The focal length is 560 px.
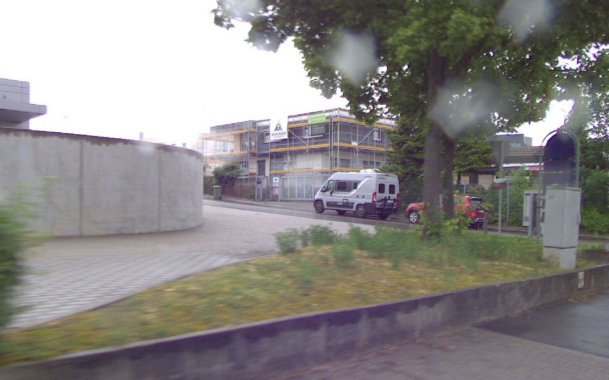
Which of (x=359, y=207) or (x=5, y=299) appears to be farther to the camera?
(x=359, y=207)

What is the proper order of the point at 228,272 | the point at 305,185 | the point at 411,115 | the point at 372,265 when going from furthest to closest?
the point at 305,185
the point at 411,115
the point at 372,265
the point at 228,272

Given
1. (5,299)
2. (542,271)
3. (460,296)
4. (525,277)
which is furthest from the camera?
(542,271)

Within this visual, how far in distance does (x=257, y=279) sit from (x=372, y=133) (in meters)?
46.0

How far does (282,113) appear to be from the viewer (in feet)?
171

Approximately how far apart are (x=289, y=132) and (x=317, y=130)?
13.8 ft

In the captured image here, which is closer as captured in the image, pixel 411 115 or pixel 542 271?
pixel 542 271

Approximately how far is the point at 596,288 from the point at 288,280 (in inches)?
251

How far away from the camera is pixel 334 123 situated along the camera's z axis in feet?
160

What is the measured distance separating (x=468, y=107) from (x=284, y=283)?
9.58 metres

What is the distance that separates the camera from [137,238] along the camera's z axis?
12.3 metres

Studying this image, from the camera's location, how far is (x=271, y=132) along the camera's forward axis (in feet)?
174

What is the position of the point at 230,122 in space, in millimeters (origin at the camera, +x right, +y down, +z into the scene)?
(-7478, -6462, 56218)

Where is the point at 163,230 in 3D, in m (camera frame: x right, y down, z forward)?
(-3.87, 1.07, 15.07)

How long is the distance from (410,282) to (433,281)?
428 mm

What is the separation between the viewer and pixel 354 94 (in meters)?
16.0

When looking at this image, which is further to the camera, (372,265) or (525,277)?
(525,277)

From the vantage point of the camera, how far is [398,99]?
14456 millimetres

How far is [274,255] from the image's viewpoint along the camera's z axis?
747 centimetres

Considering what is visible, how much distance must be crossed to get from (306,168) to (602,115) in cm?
2518

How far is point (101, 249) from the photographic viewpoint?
9.65m

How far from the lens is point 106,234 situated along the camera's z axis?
13171 mm

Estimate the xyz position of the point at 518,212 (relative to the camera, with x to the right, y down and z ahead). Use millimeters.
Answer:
(10657, 1150, 29616)
